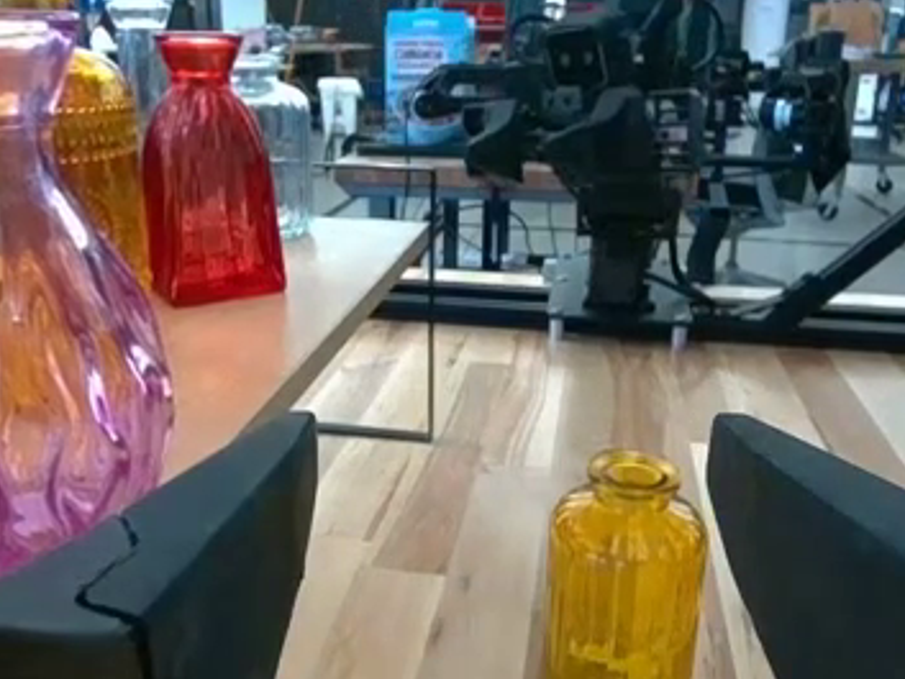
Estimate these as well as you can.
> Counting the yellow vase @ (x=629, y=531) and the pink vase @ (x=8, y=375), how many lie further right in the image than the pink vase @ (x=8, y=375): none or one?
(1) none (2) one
2
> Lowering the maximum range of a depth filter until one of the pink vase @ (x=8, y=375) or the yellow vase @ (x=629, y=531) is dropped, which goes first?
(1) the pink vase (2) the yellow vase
2
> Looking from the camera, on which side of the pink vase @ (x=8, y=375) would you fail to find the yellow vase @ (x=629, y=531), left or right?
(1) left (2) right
1
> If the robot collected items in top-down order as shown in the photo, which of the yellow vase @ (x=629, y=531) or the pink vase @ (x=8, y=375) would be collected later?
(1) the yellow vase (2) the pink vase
1
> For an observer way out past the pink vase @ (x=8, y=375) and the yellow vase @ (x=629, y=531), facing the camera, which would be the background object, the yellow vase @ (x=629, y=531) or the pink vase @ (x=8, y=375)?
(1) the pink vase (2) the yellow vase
1
